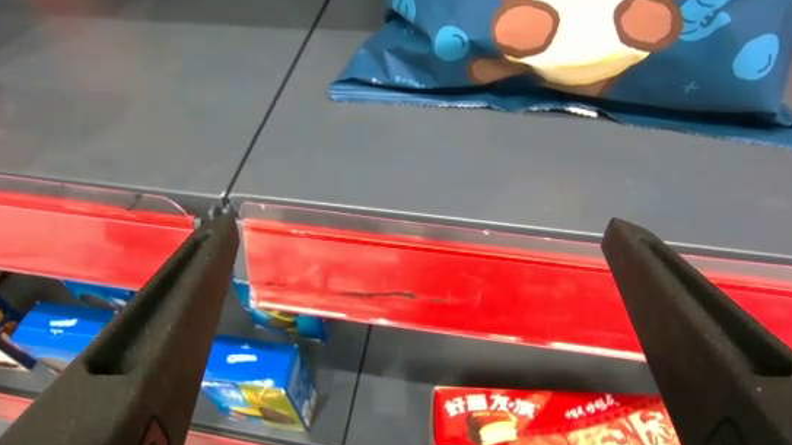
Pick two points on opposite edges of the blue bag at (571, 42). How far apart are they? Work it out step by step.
True size ≈ 16.1 cm
Opposite edges: (387, 23), (790, 65)
Apparent size = sqrt((790 - 387)^2 + (65 - 23)^2) = 405 px
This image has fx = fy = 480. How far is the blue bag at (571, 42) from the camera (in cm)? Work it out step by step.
Distance from the camera = focal length * true size / apparent size = 480 * 16.1 / 405 = 19.1 cm
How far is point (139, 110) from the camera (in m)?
0.233
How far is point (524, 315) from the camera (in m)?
0.186
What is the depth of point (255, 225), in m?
0.192
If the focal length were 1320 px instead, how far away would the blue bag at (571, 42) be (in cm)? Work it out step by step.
Distance from the camera = focal length * true size / apparent size = 1320 * 16.1 / 405 = 52.5 cm
